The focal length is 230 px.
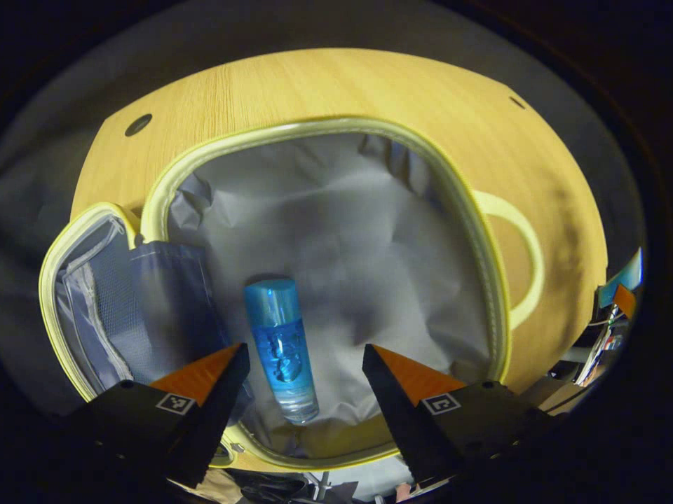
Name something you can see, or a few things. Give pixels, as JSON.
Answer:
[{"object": "pale yellow carry handle", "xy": [538, 260]}, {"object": "blue bottle", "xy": [282, 350]}, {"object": "wooden table", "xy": [306, 84]}, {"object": "suitcase lid", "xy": [89, 301]}]

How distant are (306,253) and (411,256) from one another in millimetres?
96

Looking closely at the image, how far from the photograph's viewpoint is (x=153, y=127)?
0.746 ft

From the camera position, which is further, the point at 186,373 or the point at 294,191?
the point at 294,191

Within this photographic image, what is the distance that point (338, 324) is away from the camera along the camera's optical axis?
188mm

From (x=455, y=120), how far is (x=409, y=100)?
0.243 ft

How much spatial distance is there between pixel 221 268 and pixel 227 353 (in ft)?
0.306

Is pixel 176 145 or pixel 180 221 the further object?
pixel 176 145

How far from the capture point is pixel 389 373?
10.5 cm

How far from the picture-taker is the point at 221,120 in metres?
0.234

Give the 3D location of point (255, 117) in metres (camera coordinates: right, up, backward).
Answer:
(-0.099, 0.206, -0.233)

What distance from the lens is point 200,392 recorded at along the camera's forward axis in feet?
0.222

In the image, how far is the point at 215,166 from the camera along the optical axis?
6.09 inches

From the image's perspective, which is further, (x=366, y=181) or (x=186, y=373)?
(x=366, y=181)

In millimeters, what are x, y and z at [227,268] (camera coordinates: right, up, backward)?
(-96, -17, -182)

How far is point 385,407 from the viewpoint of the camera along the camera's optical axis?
0.094 metres

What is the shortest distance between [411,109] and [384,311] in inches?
11.55

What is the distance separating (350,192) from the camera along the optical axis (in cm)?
20.1
